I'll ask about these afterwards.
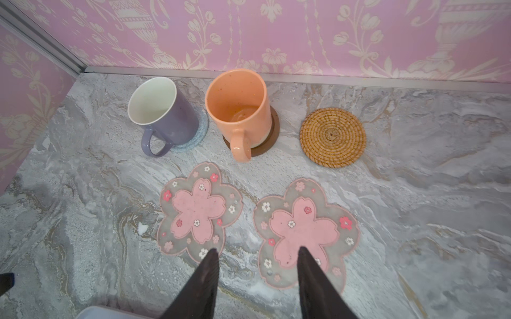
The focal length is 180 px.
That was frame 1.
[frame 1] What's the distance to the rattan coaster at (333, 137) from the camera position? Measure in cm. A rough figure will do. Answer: Approx. 31 cm.
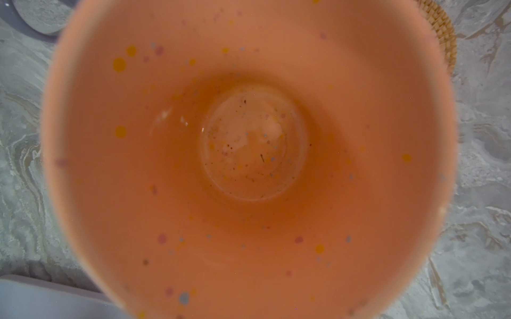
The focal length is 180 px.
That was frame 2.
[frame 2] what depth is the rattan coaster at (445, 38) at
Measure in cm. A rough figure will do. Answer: Approx. 17 cm.
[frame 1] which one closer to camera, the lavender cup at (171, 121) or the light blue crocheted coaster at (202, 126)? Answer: The lavender cup.
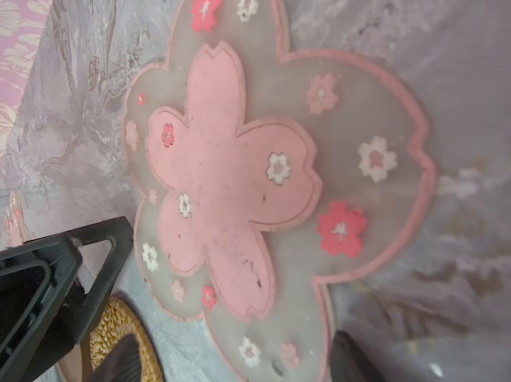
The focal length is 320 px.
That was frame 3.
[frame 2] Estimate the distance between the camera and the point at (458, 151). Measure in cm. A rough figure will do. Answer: Approx. 18 cm.
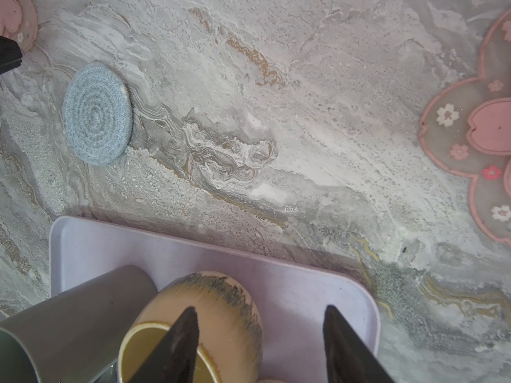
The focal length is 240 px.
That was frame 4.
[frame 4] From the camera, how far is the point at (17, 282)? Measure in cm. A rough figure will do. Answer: Approx. 36 cm.
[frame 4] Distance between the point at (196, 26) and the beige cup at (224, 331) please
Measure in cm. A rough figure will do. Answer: Approx. 25 cm.
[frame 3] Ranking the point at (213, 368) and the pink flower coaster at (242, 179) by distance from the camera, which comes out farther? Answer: The point at (213, 368).
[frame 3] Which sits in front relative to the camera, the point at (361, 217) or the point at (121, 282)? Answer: The point at (361, 217).
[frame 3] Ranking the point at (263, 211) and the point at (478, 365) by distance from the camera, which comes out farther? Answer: The point at (263, 211).
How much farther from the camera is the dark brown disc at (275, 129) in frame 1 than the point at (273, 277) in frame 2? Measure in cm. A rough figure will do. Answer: 26 cm.
